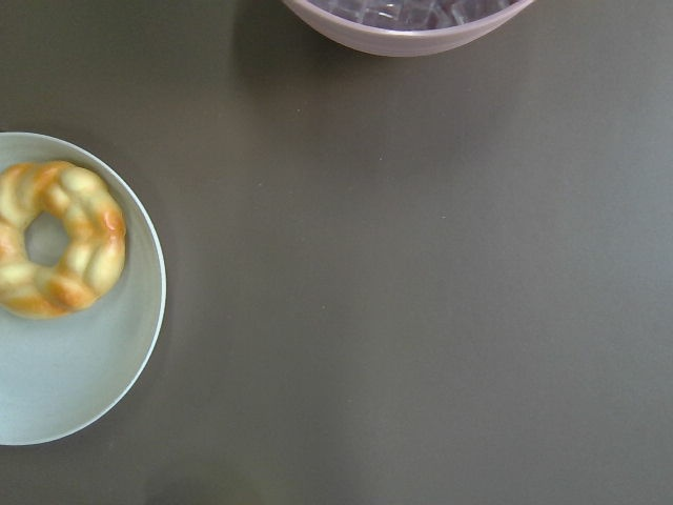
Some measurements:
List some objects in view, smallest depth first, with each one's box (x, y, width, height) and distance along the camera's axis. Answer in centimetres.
- pink bowl: [284, 0, 250, 57], 25.0 cm
- braided bread ring: [0, 161, 125, 158], 31.6 cm
- white plate: [0, 133, 166, 312], 33.0 cm

